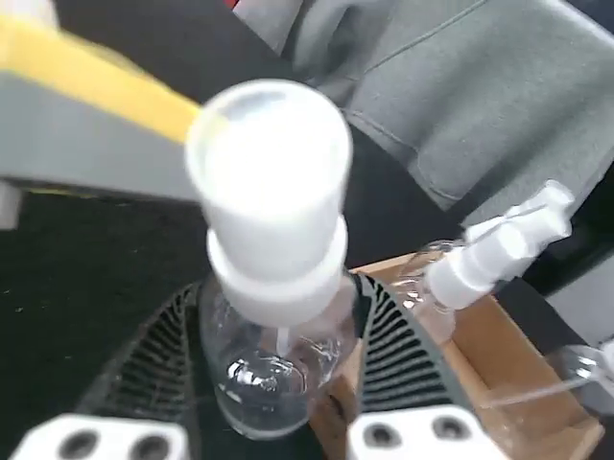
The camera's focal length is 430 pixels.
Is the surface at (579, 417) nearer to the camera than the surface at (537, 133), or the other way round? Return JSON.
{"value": "surface at (579, 417)"}

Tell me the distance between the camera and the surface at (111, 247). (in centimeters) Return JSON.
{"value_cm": 26.1}

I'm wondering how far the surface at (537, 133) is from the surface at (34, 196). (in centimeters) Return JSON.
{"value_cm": 56.5}

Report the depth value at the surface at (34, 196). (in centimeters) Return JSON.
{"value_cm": 26.2}

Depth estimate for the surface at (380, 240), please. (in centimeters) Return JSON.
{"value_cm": 37.1}

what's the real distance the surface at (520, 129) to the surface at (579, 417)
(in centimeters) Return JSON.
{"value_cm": 41.4}

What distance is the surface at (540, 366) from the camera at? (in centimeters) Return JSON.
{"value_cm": 27.8}

